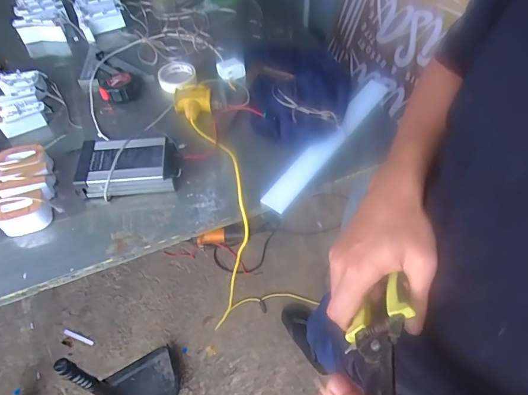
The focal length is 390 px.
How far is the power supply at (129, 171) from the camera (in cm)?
74.4
